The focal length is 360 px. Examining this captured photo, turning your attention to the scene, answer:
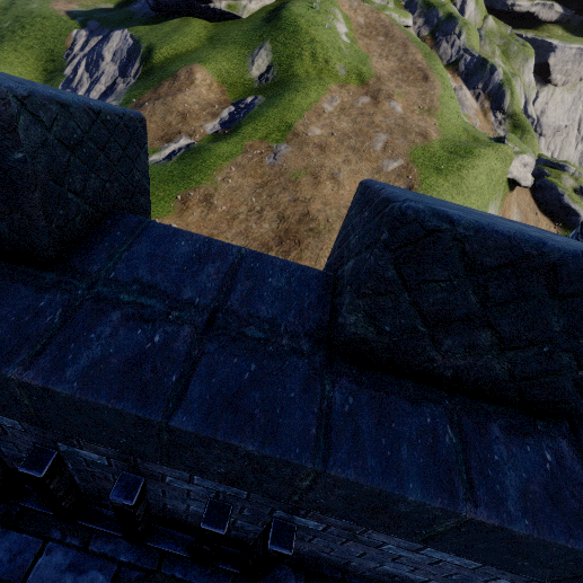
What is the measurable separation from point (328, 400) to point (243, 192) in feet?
70.8

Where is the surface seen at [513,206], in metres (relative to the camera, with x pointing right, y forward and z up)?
(20.00, 33.24, 7.75)

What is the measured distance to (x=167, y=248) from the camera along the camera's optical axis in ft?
7.61

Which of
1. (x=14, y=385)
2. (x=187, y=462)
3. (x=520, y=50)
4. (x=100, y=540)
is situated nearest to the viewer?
(x=14, y=385)

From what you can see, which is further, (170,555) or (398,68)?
(398,68)

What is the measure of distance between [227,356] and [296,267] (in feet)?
2.83

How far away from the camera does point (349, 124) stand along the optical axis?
26.9 m

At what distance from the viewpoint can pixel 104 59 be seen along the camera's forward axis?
3486 centimetres

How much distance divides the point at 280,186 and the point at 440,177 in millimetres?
11320

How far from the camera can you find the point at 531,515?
1.74m

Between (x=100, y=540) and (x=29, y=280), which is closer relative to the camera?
(x=29, y=280)

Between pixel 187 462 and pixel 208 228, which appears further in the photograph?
pixel 208 228

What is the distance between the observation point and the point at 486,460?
1864mm

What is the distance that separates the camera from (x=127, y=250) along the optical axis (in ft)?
7.30

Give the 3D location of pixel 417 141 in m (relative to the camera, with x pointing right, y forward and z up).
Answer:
(9.41, 26.85, 11.30)

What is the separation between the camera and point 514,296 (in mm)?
1590

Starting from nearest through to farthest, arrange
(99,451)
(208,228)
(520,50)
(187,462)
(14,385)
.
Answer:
(14,385) < (187,462) < (99,451) < (208,228) < (520,50)

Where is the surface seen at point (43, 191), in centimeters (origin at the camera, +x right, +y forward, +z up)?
(-125, 173, 51)

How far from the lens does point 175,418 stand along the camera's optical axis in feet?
5.32

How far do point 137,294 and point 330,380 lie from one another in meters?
1.18

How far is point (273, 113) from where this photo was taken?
1035 inches

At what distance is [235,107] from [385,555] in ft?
103

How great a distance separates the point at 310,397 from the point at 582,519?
4.36 ft
